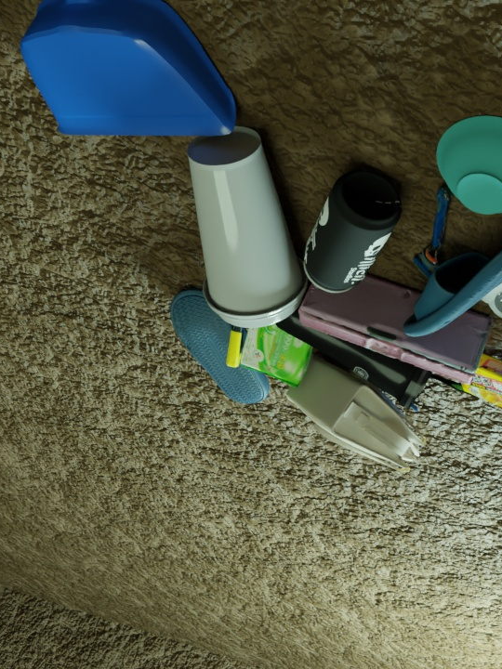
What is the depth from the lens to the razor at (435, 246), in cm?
96.9
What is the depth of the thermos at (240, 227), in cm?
100.4
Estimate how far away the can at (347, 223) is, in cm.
97.2
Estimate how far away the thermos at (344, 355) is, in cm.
111.9
